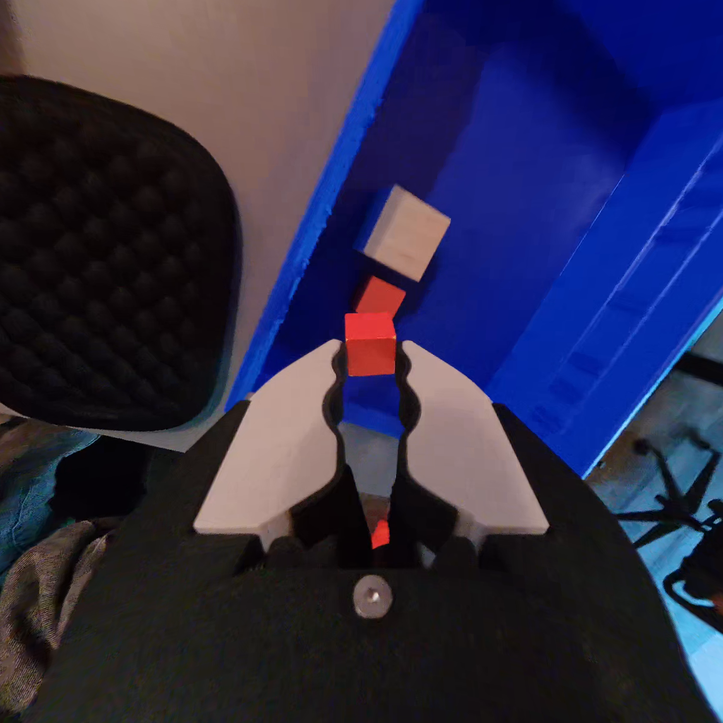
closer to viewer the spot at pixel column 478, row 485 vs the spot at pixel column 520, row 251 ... spot at pixel column 478, row 485
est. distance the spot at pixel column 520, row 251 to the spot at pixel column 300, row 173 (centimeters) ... 16.5
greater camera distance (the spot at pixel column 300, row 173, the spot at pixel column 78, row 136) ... spot at pixel column 300, row 173
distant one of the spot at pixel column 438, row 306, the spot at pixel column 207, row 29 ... spot at pixel column 438, row 306
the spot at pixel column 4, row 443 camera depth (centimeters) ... 24.2
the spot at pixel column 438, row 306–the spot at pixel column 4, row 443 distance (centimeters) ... 32.5
